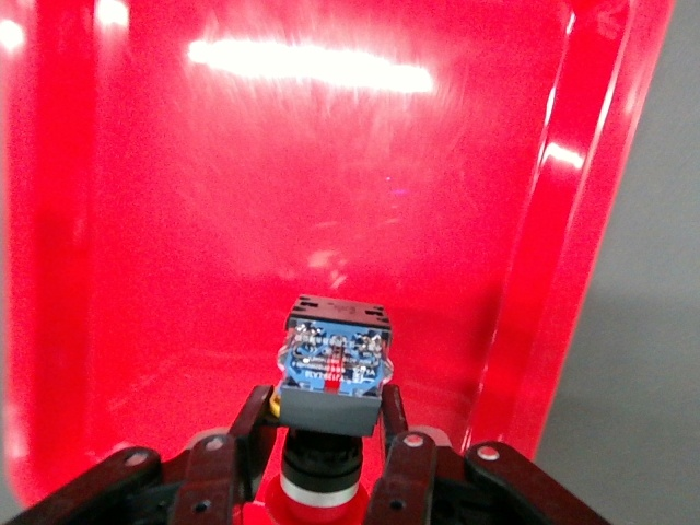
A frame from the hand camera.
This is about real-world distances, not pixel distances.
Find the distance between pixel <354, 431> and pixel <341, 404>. around 1.1 cm
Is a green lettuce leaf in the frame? no
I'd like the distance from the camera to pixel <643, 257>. around 19.4 cm
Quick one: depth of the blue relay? around 13.9 cm
